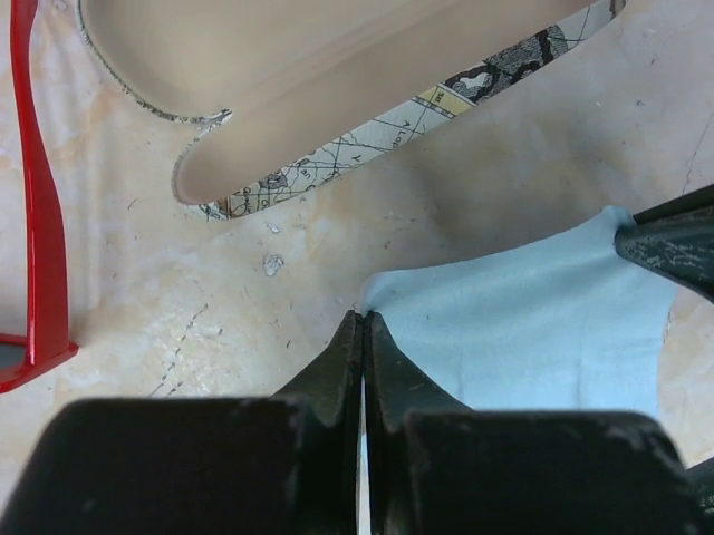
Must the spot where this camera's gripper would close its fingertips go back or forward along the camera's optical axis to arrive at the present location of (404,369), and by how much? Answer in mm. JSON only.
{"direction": "back", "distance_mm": 54}

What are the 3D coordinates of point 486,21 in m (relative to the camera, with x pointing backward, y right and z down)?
(-0.172, 0.049, -0.098)

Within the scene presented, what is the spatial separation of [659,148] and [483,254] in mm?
85

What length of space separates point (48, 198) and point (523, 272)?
175mm

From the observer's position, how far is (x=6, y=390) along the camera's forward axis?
142 millimetres

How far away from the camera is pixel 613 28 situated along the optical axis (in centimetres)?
17.3

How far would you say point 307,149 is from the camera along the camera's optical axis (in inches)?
6.91

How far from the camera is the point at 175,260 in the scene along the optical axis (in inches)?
7.04

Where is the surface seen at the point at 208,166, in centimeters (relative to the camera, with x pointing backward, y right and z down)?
(-17.2, -6.1, -4.0)

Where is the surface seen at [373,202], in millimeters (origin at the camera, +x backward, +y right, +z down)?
(-178, 4, -27)

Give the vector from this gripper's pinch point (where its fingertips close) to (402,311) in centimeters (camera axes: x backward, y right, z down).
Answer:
(-1.5, 1.4, -0.3)

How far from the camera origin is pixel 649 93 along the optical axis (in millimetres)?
176

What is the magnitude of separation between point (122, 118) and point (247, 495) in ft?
0.604

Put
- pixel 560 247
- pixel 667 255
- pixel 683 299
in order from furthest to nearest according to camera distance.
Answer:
pixel 683 299 > pixel 560 247 > pixel 667 255

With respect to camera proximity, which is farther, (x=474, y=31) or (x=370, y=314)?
(x=474, y=31)

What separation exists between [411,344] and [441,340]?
1.3cm

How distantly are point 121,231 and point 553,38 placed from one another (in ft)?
0.559

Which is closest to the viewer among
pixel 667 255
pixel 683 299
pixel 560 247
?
pixel 667 255

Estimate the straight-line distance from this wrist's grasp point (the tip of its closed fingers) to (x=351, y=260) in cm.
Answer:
3.9

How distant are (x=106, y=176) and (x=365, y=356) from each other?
13.8 cm

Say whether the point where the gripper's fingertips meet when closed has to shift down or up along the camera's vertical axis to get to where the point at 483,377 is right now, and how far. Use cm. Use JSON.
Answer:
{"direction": "down", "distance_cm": 2.6}

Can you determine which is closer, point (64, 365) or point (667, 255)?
point (667, 255)

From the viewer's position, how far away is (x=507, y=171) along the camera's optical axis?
17.8 cm

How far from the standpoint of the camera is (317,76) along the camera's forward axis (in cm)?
17.2

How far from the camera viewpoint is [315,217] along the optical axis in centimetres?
17.8

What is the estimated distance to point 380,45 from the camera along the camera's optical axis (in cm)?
17.2

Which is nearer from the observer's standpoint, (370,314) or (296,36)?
(370,314)
